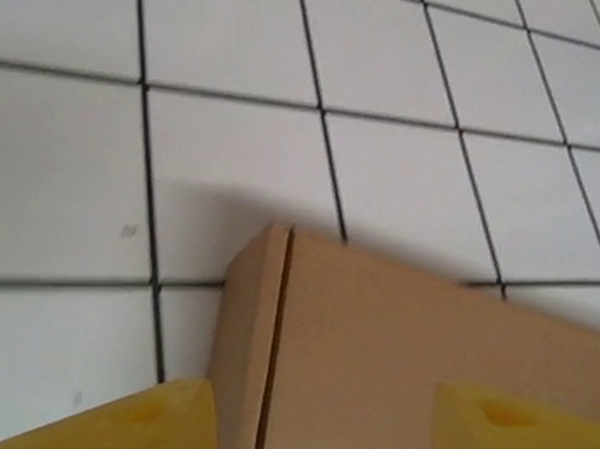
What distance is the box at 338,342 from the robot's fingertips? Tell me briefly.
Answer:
The gap between the jaw tips and the box at 338,342 is about 17.0 cm.
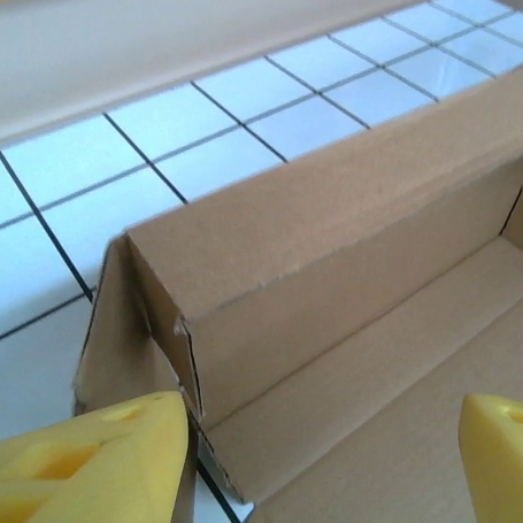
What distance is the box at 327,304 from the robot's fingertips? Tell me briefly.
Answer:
The gap between the jaw tips and the box at 327,304 is about 15.6 cm.
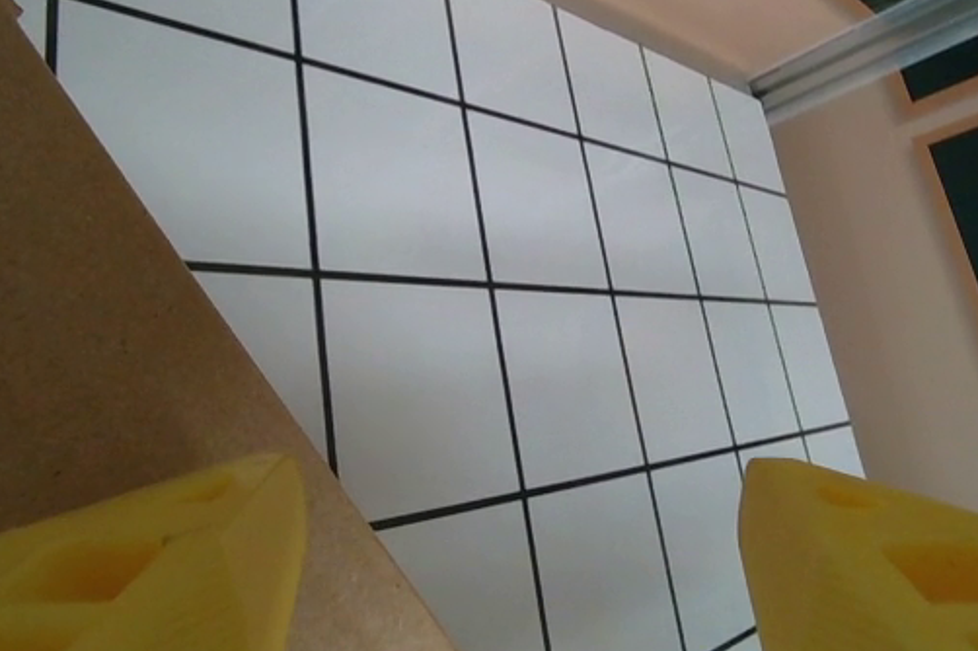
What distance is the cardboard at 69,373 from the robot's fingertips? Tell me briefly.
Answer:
The gap between the jaw tips and the cardboard at 69,373 is about 6.3 cm.
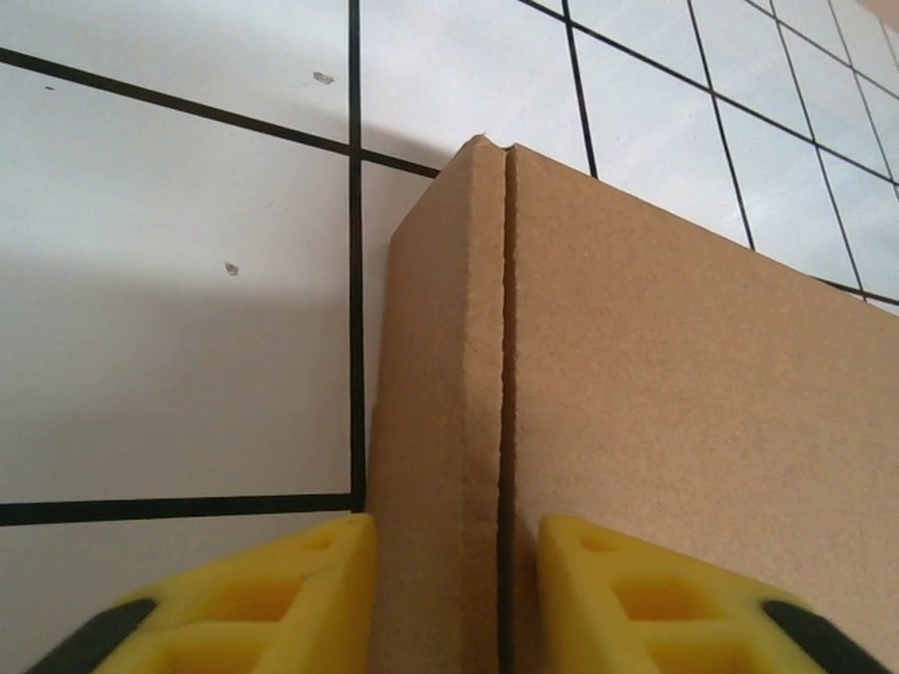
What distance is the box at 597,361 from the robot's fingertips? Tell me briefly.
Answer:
The gap between the jaw tips and the box at 597,361 is about 4.7 cm.
